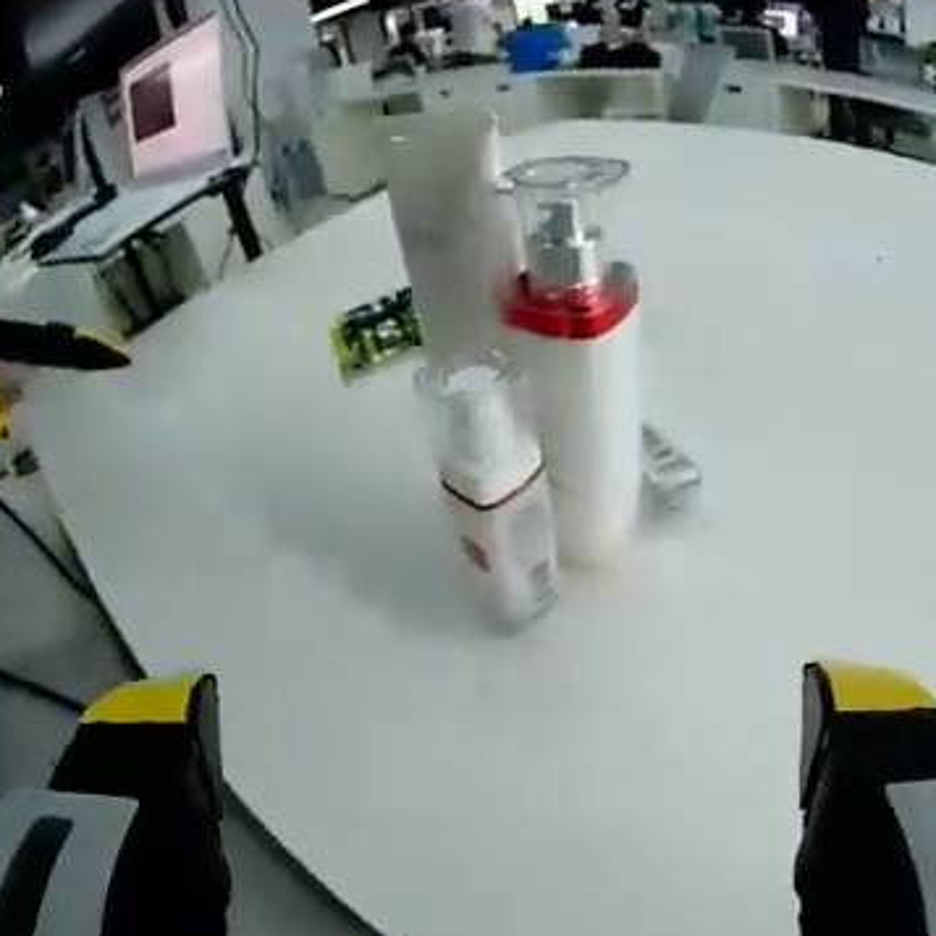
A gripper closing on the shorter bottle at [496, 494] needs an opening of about three centimetres.
